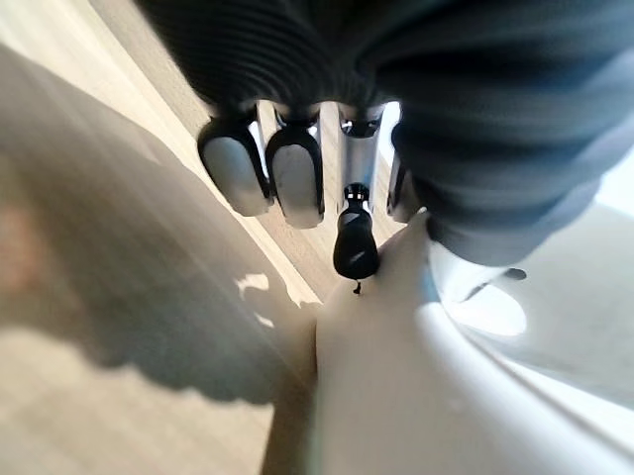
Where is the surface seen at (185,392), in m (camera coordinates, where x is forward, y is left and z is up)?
(0.054, 0.025, -0.026)

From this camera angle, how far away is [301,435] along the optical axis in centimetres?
7.7

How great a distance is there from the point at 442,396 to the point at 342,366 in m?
0.04

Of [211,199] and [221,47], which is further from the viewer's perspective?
[211,199]

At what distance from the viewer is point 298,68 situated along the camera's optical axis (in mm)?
66

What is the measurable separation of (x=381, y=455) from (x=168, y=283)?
2.75 inches

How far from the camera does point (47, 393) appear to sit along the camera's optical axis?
0.04 meters

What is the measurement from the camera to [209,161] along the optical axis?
78mm

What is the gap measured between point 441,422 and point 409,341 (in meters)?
0.02

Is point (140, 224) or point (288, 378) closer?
point (140, 224)

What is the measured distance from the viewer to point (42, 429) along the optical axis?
35 mm

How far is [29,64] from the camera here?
61 millimetres

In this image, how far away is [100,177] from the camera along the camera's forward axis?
62 millimetres

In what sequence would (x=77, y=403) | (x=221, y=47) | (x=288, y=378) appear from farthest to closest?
1. (x=288, y=378)
2. (x=221, y=47)
3. (x=77, y=403)

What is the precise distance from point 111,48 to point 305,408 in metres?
0.13

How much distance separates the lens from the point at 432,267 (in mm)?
83

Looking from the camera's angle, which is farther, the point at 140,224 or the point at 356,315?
the point at 356,315

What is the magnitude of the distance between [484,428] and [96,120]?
0.367 ft

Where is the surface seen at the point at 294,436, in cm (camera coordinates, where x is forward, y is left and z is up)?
(7.4, 0.7, -4.7)

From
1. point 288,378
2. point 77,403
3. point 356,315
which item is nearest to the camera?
point 77,403

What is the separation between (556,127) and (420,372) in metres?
0.06

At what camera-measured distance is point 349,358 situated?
0.11 metres

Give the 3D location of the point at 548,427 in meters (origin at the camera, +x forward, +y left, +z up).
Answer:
(0.061, -0.045, -0.037)
